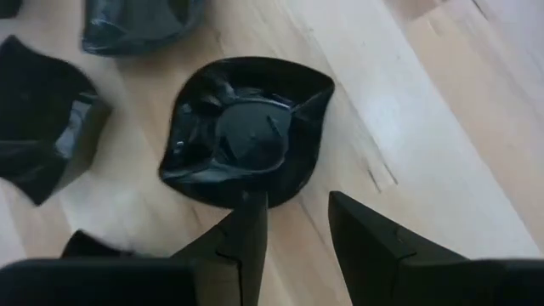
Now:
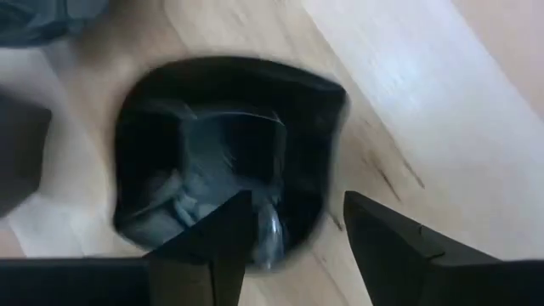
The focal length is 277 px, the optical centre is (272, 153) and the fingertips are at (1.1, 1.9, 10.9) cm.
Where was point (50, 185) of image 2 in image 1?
[101, 165]
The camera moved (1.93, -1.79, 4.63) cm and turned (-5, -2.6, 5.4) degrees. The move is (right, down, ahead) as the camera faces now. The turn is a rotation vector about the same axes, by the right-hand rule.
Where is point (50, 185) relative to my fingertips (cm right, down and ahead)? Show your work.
In image 1: (101, 165)
Lens distortion: small
With the camera's turn undone = (101, 165) rotated by (5, 2.6, -5.4) degrees = (119, 156)
Disparity in x = 119 - 50 = 69 px
Pixels from centre = 119 - 272 = -153 px
Depth = (focal length * move right - pixels from centre * move ahead) / disparity = (277 * 1.93 - (-153) * 4.63) / 69 = (534.61 - (-708.39)) / 69 = 1243 / 69 = 18.0 cm
Right of the camera ~ -14.6 cm
Down from the camera ~ 2.1 cm
From the fingertips = (right, down, depth) - fingertips = (-14.6, 2.1, 18.0) - (1.1, 1.9, 10.9) = (-15.7, 0.2, 7.1) cm
Would the fingertips close on that exact spot? no
